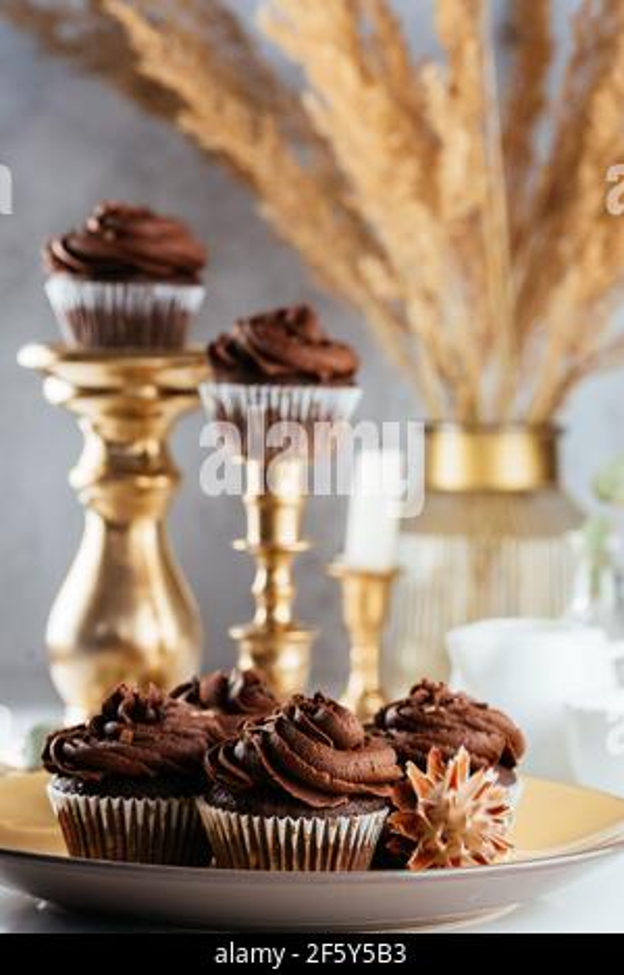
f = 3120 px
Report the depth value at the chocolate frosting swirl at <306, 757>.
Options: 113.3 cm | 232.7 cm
113.3 cm
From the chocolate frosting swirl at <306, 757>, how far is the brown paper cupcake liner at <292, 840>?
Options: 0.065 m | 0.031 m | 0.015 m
0.031 m
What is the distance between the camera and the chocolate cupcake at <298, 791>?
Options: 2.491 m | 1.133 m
1.133 m
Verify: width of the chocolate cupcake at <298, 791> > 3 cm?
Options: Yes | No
Yes
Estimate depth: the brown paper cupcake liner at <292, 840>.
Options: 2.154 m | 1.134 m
1.134 m
